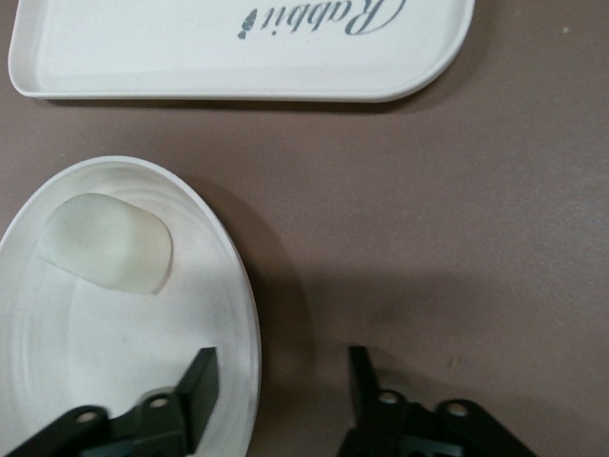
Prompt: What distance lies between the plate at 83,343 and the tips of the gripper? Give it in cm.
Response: 12.2 cm

